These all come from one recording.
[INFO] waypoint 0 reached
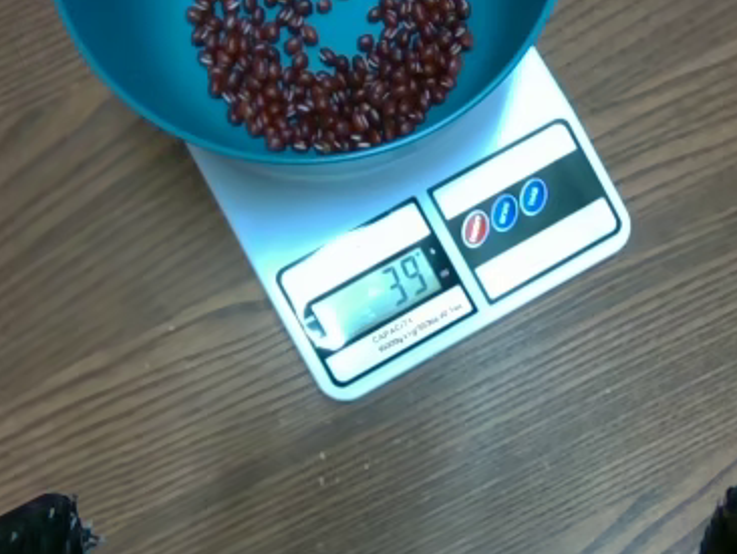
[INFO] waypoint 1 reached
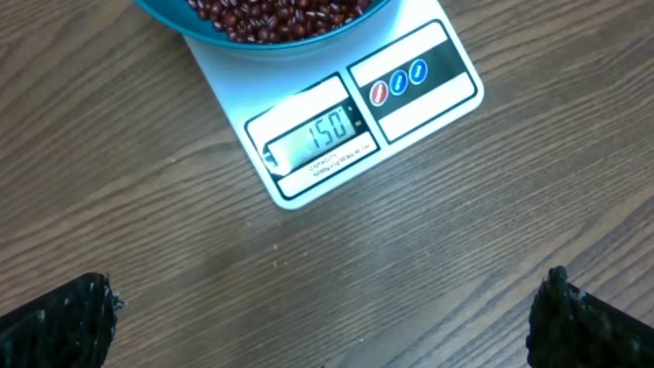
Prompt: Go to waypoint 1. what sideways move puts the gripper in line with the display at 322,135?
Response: Left: 5 mm

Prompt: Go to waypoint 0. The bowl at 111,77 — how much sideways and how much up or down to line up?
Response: Left: 88 mm and up: 47 mm

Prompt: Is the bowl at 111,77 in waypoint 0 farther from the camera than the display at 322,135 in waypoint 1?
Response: No

